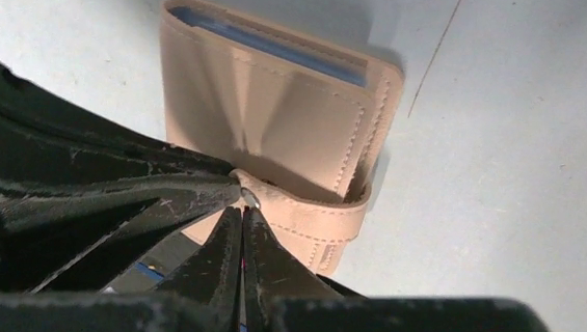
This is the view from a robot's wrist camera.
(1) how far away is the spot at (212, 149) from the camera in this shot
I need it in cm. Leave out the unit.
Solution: 16
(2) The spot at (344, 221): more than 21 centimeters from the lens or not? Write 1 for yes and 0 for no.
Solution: 0
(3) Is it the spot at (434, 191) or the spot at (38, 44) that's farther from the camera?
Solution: spot at (38, 44)
